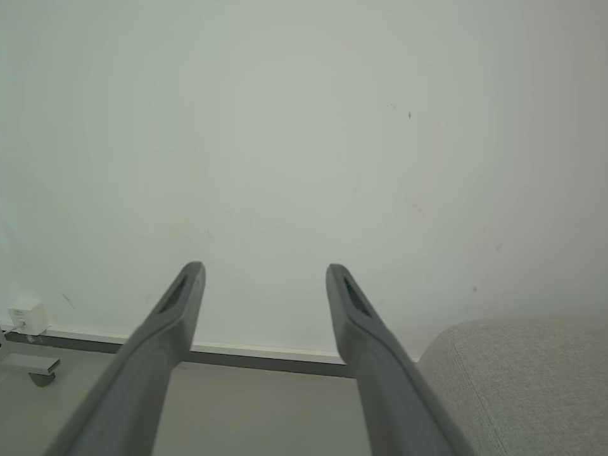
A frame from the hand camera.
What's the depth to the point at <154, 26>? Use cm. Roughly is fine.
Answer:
56 centimeters
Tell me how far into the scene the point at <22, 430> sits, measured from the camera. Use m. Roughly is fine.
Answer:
0.58 meters
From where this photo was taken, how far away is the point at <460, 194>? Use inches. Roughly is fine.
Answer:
23 inches
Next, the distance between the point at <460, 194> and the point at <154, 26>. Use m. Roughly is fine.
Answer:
0.64 meters
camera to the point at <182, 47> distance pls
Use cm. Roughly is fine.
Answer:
57 centimeters
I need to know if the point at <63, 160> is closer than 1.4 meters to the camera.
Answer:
yes
